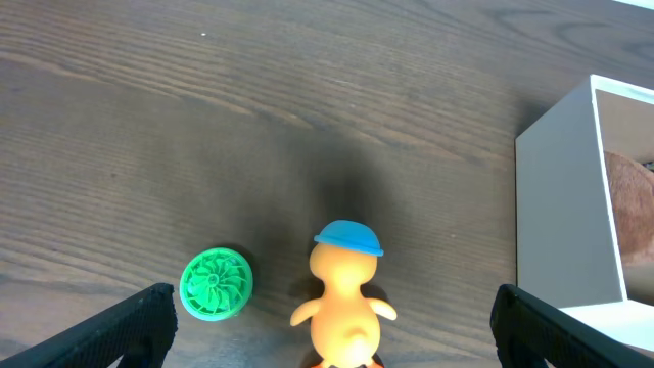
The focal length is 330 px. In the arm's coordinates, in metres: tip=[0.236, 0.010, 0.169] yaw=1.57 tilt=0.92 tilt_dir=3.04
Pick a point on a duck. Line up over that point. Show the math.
Duck: pixel (345, 328)
Going straight down, the gripper lands at: (296, 330)
Offset right in the image: about 0.030 m
Offset up in the image: about -0.001 m
Image right, in the arm's axes = (cos(yaw), sin(yaw)) = (cos(1.57), sin(1.57)) = (0.001, 1.000)
Image up, in the arm's axes = (-sin(yaw), cos(yaw)) = (-1.000, 0.001)
Move = offset right * image right + offset up * image up = 0.030 * (0.001, 1.000) + (-0.001) * (-1.000, 0.001) = (0.001, 0.030) m
Target = tip + move = (0.236, 0.010) + (0.001, 0.030) = (0.237, 0.040) m
Distance to move = sqrt(0.001^2 + 0.030^2) = 0.030 m
Lined up before moving (within 0.02 m)? 0.030 >= 0.02, so no
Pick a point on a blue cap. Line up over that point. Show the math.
Blue cap: pixel (345, 234)
Going straight down, the gripper lands at: (296, 330)
Offset right in the image: about 0.031 m
Offset up in the image: about 0.064 m
Image right, in the arm's axes = (cos(yaw), sin(yaw)) = (cos(1.57), sin(1.57)) = (0.001, 1.000)
Image up, in the arm's axes = (-sin(yaw), cos(yaw)) = (-1.000, 0.001)
Move = offset right * image right + offset up * image up = 0.031 * (0.001, 1.000) + 0.064 * (-1.000, 0.001) = (-0.064, 0.031) m
Target = tip + move = (0.236, 0.010) + (-0.064, 0.031) = (0.172, 0.041) m
Distance to move = sqrt((-0.064)^2 + 0.031^2) = 0.071 m
Lined up before moving (within 0.02 m)? 0.071 >= 0.02, so no
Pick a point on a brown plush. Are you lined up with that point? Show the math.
Brown plush: pixel (629, 177)
Going straight down, the gripper lands at: (296, 330)
Offset right in the image: about 0.242 m
Offset up in the image: about 0.105 m
Image right, in the arm's axes = (cos(yaw), sin(yaw)) = (cos(1.57), sin(1.57)) = (0.001, 1.000)
Image up, in the arm's axes = (-sin(yaw), cos(yaw)) = (-1.000, 0.001)
Move = offset right * image right + offset up * image up = 0.242 * (0.001, 1.000) + 0.105 * (-1.000, 0.001) = (-0.105, 0.242) m
Target = tip + move = (0.236, 0.010) + (-0.105, 0.242) = (0.131, 0.252) m
Distance to move = sqrt((-0.105)^2 + 0.242^2) = 0.264 m
Lined up (within 0.02 m)? 0.264 >= 0.02, so no
